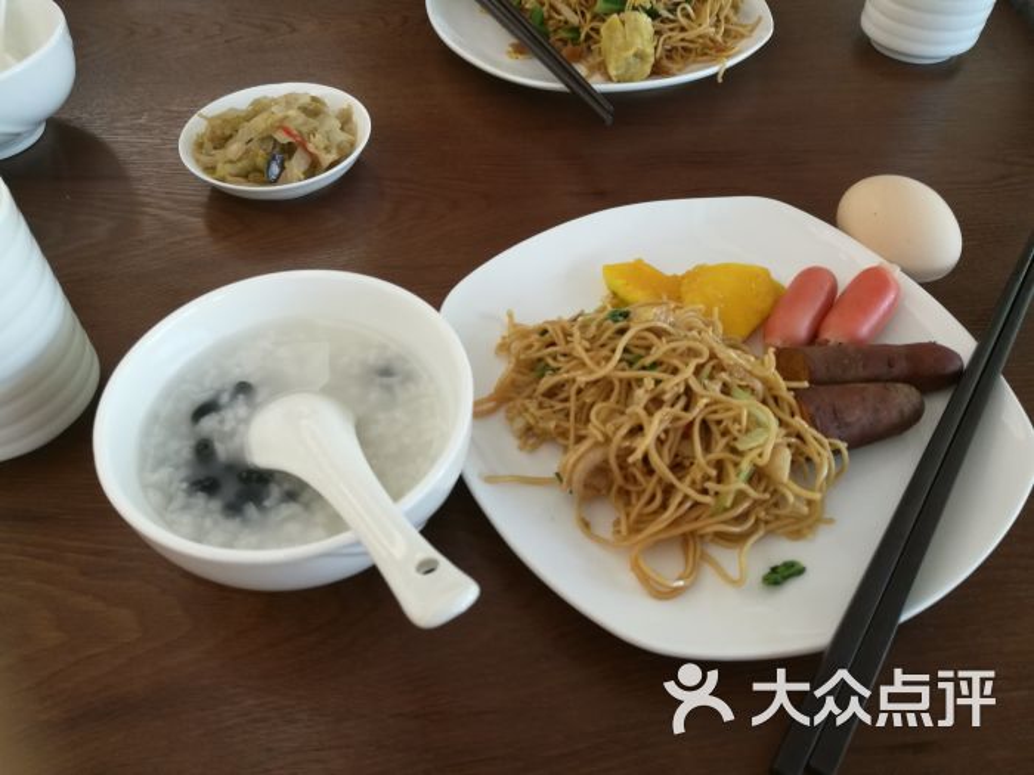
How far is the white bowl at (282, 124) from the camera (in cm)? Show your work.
Opposite edges: (178, 140), (369, 140)
Actual size ~ 9.6 cm
Apparent size = 369 - 178 = 191 px
Focal length ~ 810 px
Distance = focal length * actual size / apparent size = 810 * 9.6 / 191 = 40.7 cm
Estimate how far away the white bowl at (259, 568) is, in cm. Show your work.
Opposite edges: (93, 427), (472, 427)
Actual size ~ 13.0 cm
Apparent size = 472 - 93 = 379 px
Distance = focal length * actual size / apparent size = 810 * 13.0 / 379 = 27.8 cm
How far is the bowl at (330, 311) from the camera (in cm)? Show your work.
Opposite edges: (92, 435), (471, 435)
Actual size ~ 13.0 cm
Apparent size = 471 - 92 = 379 px
Distance = focal length * actual size / apparent size = 810 * 13.0 / 379 = 27.8 cm
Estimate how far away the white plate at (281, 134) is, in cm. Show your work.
Opposite edges: (178, 152), (371, 129)
Actual size ~ 9.8 cm
Apparent size = sqrt((371 - 178)**2 + (152 - 129)**2) = 194 px
Distance = focal length * actual size / apparent size = 810 * 9.8 / 194 = 40.9 cm
